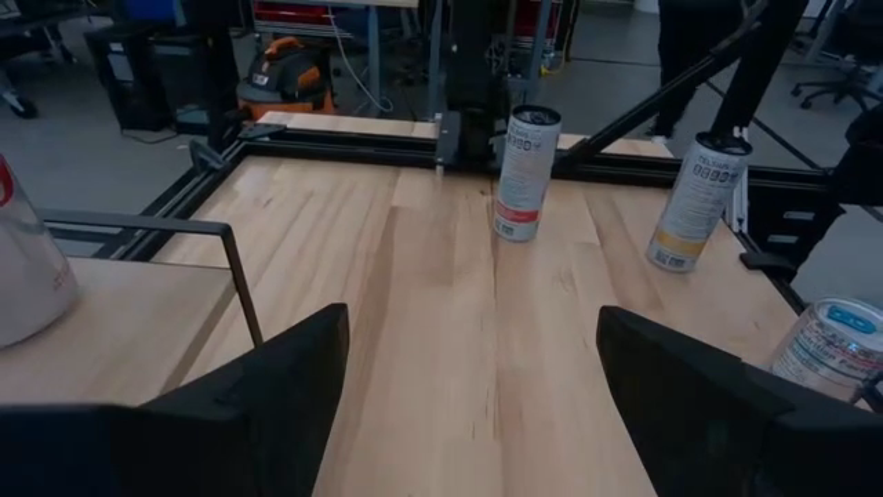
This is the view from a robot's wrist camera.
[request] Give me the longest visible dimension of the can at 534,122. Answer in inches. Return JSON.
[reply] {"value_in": 6.3}
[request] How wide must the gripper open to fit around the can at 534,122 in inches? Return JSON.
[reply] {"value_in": 2.2}
